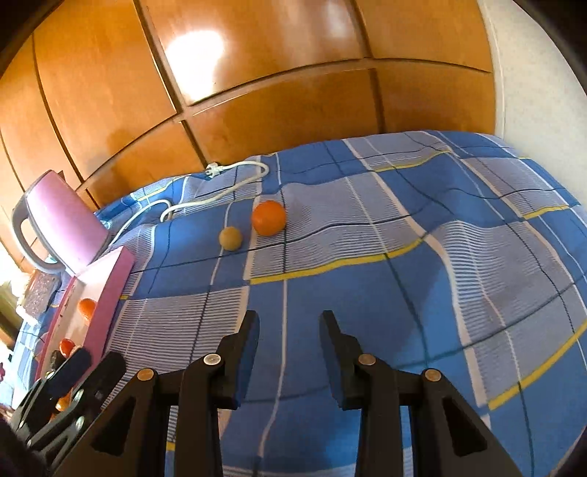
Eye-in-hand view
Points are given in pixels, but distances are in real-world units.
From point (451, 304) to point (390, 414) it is 12.6 cm.
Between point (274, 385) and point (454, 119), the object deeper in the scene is point (454, 119).
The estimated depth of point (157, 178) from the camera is 45.3 cm.
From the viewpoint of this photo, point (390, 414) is 4.9 cm away.
